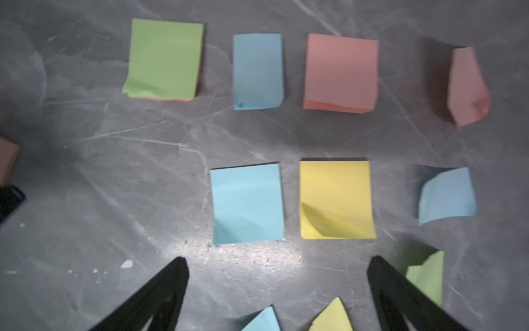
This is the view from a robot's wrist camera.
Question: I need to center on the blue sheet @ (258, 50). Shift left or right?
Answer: Left.

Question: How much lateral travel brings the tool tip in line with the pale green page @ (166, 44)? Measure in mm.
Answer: Left by 118 mm.

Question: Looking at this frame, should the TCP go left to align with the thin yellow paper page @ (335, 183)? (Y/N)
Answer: N.

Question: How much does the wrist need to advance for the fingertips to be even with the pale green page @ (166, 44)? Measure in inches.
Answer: 6.6 in.

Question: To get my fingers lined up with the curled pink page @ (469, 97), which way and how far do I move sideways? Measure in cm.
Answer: Right by 21.7 cm.

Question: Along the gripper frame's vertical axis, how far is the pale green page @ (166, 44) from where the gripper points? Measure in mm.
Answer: Up by 104 mm.

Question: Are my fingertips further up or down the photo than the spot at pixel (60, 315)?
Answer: Up.

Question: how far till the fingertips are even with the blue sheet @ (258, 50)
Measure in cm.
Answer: 16.8 cm.

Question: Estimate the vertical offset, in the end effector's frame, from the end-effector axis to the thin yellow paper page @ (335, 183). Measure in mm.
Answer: Down by 25 mm.

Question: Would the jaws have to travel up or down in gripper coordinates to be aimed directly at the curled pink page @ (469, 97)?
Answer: Up.

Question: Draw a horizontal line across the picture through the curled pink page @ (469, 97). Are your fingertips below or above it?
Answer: Below.

